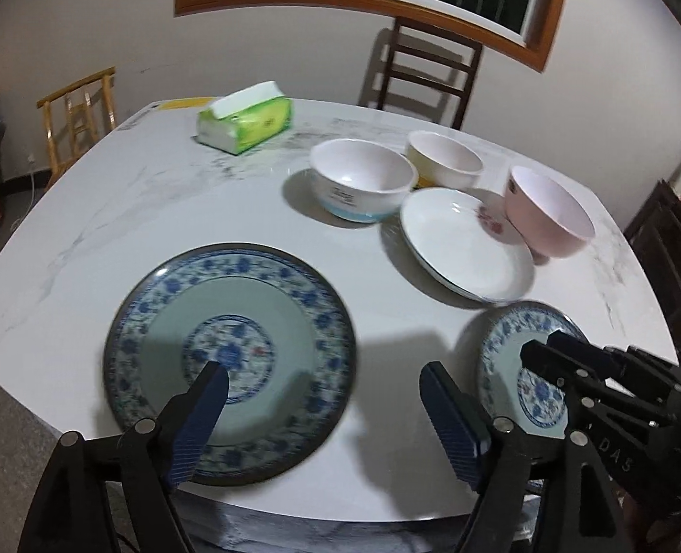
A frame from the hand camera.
depth check: point 569,355 beyond point 357,337? Yes or no? No.
Could you estimate how far point 234,133 is from the camera? Tell me briefly. Looks like 362 mm.
Is the camera more than 300 mm away from point 430,463? Yes or no? No.
